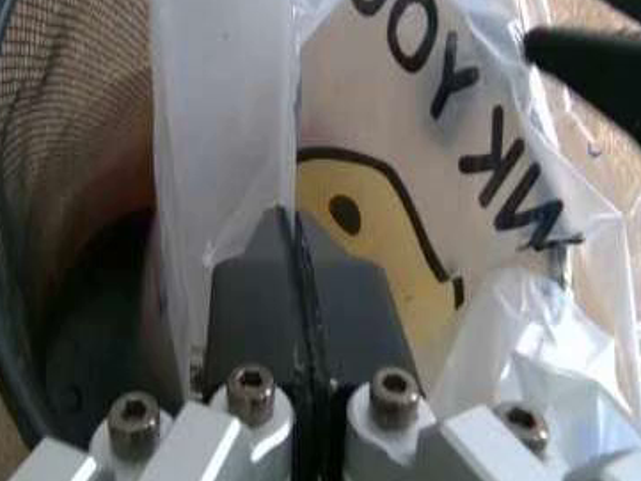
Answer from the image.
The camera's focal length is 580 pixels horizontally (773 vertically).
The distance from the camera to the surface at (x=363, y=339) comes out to 4.1 inches.
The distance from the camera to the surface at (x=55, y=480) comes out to 2.8 inches.
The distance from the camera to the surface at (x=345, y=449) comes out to 3.7 inches.
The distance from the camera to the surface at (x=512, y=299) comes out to 9.4 inches.
